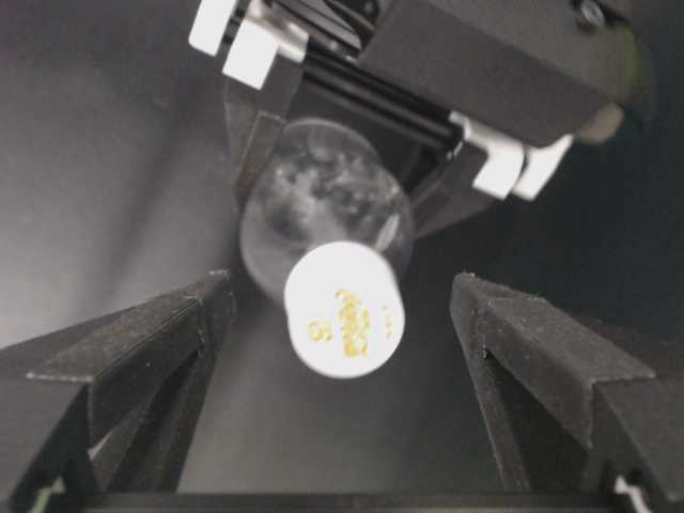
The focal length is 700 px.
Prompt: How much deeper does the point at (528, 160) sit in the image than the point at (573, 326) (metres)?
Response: 0.162

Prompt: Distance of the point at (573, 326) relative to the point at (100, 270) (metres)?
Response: 0.314

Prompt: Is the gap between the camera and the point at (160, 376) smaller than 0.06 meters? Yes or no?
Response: No

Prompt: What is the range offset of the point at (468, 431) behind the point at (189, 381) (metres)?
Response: 0.292

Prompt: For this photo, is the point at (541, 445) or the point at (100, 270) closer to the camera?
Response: point at (541, 445)

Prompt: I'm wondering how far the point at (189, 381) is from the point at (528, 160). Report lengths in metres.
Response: 0.188

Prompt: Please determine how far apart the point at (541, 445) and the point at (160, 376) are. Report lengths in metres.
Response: 0.066

